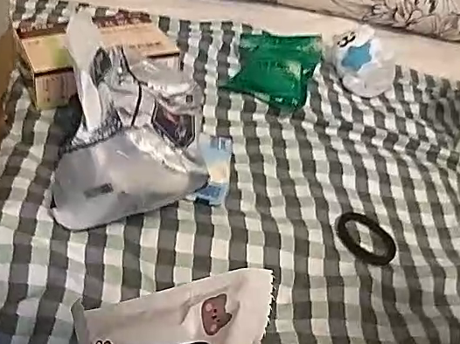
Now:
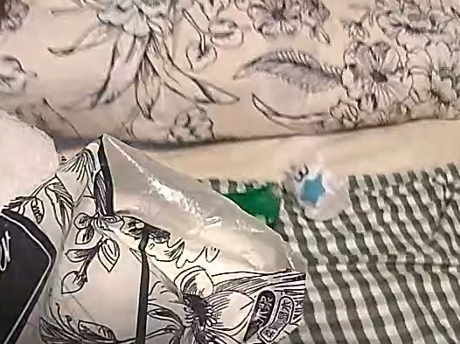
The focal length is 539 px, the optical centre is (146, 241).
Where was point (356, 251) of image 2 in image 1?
[395, 131]
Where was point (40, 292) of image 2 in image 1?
moved
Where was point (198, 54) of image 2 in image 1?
out of view
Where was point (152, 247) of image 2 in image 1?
moved
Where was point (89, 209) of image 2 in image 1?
moved
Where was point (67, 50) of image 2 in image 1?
out of view
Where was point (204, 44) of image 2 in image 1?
out of view
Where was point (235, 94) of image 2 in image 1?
out of view
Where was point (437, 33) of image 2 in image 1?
out of view
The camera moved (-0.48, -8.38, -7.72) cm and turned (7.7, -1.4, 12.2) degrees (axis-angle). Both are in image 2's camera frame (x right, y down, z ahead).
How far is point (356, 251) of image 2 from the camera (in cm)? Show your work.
In image 1: (395, 131)
Lens distortion: too large to triangulate
Estimated depth: about 46.8 cm
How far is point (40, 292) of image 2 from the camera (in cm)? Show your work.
In image 1: it moved, so can't triangulate
Estimated depth: about 8.6 cm
